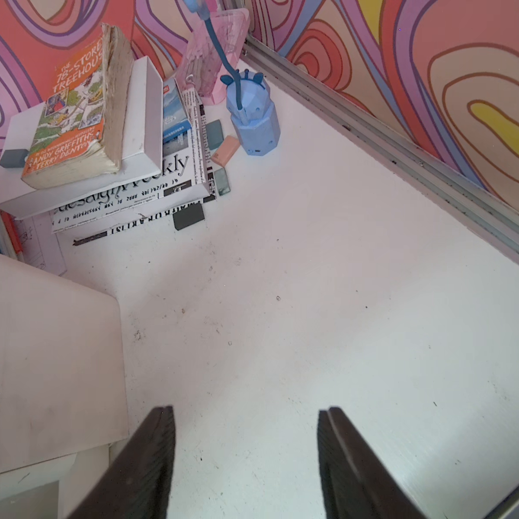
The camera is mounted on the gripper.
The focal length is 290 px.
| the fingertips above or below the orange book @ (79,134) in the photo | Below. |
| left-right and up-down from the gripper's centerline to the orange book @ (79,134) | Left: 0.214 metres, up: 0.057 metres. |
